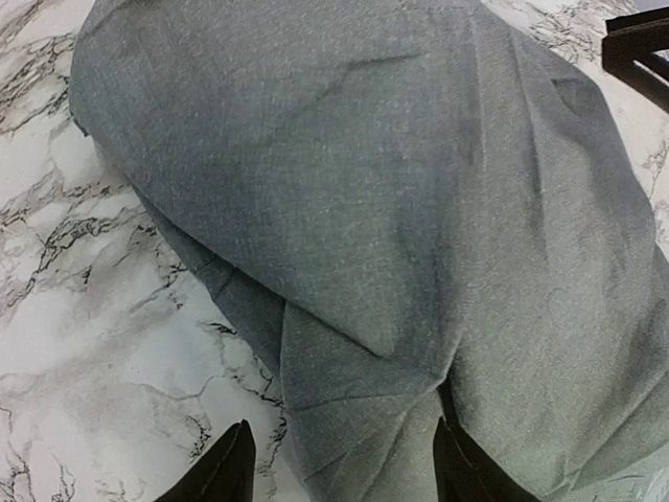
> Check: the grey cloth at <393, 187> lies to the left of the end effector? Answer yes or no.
No
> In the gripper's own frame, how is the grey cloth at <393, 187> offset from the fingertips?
Right: 1.7 centimeters, up: 6.0 centimeters and forward: 5.5 centimeters
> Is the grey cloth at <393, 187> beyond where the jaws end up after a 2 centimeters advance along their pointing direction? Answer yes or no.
Yes
